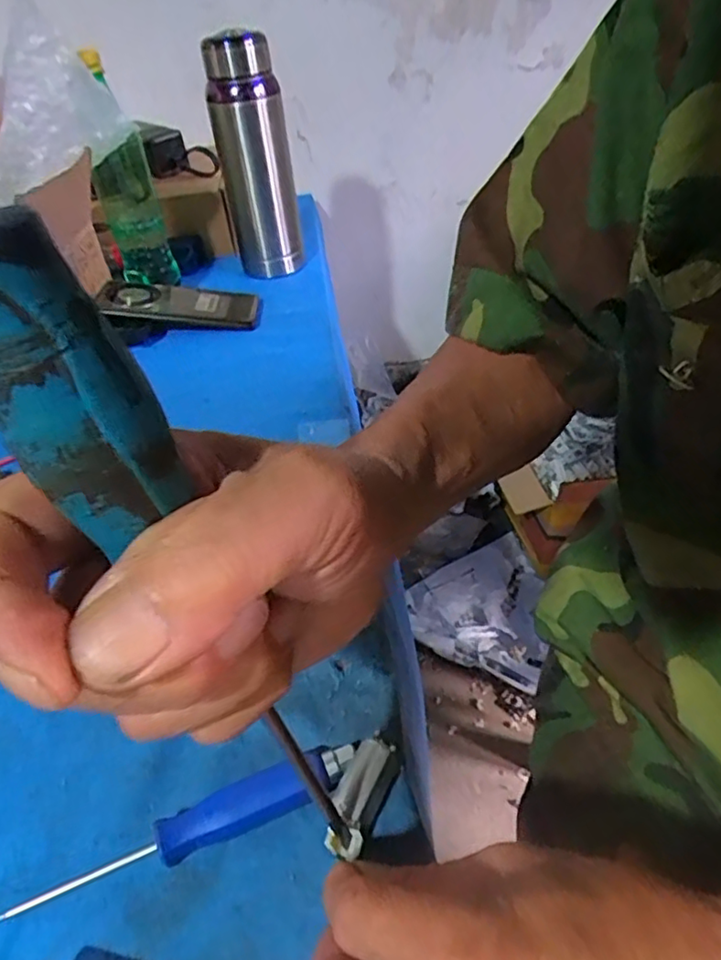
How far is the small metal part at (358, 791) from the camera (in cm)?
26.6
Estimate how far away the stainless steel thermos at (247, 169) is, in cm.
68.7
